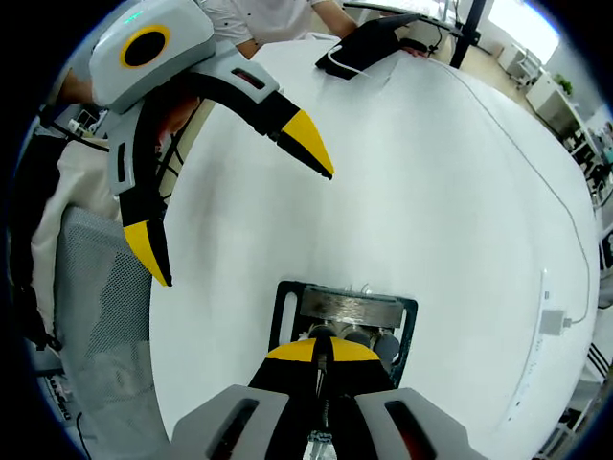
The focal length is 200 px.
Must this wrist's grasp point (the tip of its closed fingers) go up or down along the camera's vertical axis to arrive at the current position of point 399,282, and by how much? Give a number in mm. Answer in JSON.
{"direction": "up", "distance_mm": 22}

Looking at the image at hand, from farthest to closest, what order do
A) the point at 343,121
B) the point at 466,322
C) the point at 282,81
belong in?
1. the point at 282,81
2. the point at 343,121
3. the point at 466,322

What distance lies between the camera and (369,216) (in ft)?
0.660

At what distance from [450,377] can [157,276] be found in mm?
298

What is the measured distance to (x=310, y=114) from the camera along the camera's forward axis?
23.4 cm

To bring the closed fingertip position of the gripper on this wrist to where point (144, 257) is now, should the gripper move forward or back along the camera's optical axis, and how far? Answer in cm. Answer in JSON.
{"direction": "back", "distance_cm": 3.1}

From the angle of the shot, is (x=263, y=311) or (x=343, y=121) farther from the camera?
(x=343, y=121)

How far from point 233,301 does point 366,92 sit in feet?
1.095

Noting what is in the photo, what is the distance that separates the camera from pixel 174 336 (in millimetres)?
187

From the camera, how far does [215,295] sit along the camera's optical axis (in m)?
0.195

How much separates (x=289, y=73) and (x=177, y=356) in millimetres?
465

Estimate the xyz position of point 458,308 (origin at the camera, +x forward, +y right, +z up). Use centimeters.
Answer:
(17.5, 15.4, -7.2)

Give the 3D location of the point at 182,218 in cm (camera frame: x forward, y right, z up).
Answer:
(21.6, -17.2, 3.1)

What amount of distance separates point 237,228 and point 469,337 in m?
0.294

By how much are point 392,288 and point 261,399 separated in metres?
0.164

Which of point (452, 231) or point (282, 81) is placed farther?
point (282, 81)

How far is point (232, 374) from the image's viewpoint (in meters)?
0.176

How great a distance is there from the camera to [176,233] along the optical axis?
213 millimetres

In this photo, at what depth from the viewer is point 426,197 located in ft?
0.660

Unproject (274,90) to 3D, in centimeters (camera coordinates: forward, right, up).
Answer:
(10.0, -2.7, 9.6)

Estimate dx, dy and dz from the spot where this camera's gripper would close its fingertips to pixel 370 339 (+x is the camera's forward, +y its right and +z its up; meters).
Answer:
(0.001, 0.033, -0.006)

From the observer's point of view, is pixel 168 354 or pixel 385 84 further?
pixel 385 84

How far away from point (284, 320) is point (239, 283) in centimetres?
6.0

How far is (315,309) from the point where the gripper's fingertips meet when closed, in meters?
0.024

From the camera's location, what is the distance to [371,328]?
0.139m

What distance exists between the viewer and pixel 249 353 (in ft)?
0.594

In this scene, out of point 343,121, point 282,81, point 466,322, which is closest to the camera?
point 466,322
